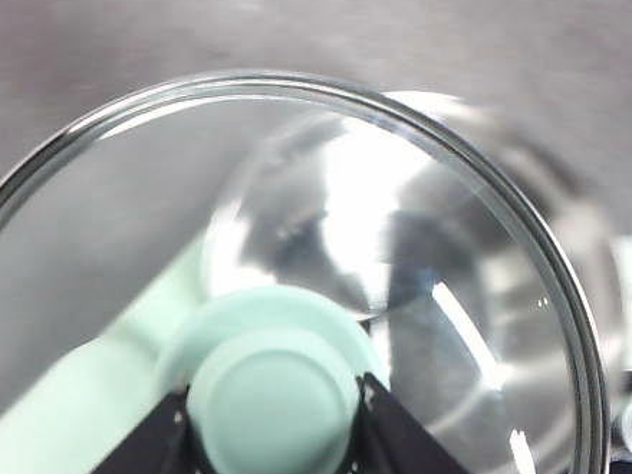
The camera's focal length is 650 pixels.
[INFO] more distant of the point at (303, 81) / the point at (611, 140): the point at (611, 140)
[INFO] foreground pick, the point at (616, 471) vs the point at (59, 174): the point at (59, 174)
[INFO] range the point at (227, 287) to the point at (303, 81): 54 millimeters
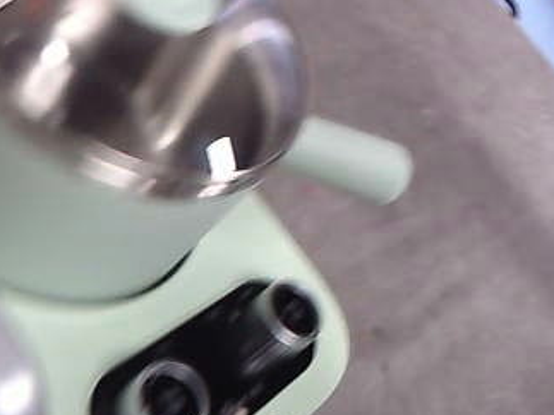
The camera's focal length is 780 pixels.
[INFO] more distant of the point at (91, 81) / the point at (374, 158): the point at (374, 158)
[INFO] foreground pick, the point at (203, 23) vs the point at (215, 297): the point at (203, 23)
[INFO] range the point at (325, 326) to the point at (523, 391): 220 millimeters
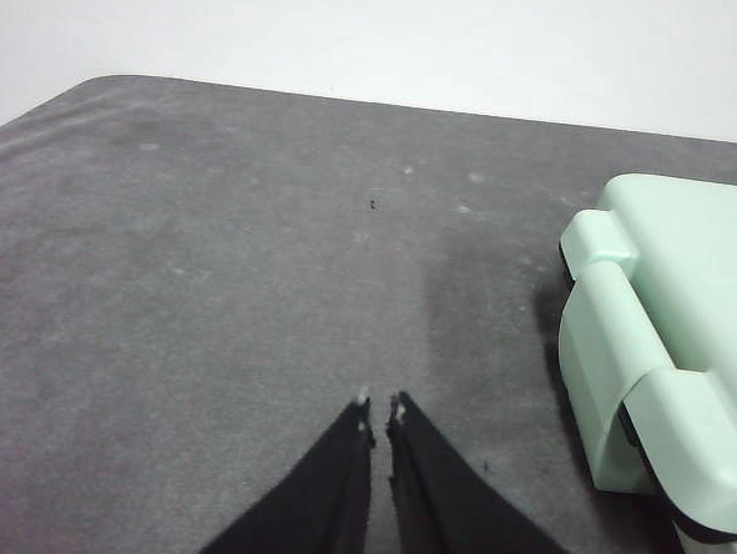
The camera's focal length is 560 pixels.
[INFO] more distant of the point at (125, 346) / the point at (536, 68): the point at (536, 68)
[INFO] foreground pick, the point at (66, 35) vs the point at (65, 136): the point at (65, 136)
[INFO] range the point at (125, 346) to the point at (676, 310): 263 millimeters
